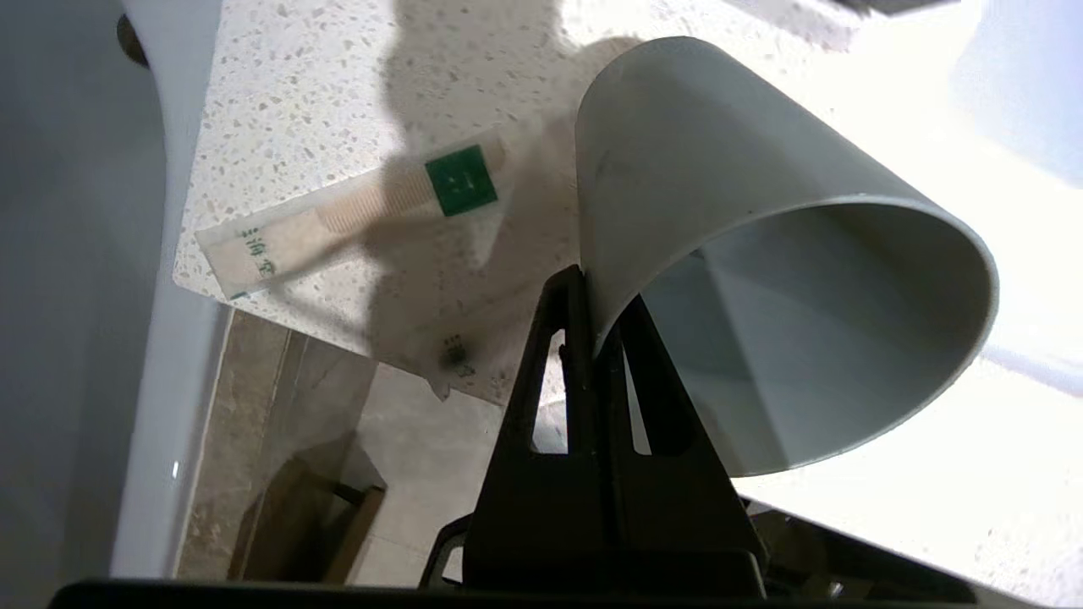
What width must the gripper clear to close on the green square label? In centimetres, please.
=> Approx. 2.8 centimeters
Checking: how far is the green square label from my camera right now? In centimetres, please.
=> Approx. 26.8 centimeters
